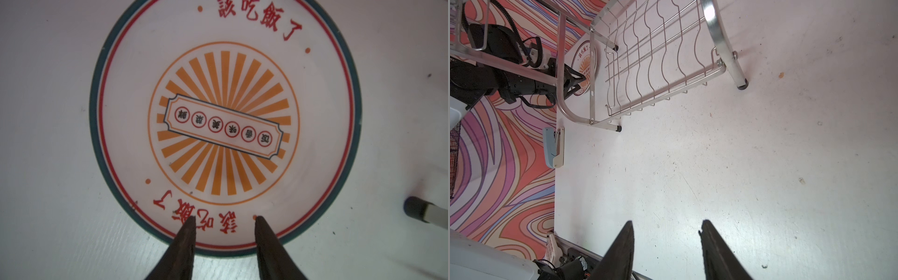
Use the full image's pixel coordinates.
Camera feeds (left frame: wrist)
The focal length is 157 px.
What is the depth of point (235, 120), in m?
0.118
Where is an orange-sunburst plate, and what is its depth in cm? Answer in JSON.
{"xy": [224, 121], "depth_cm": 11.8}
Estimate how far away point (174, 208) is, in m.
0.114
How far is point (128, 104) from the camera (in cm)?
11.3
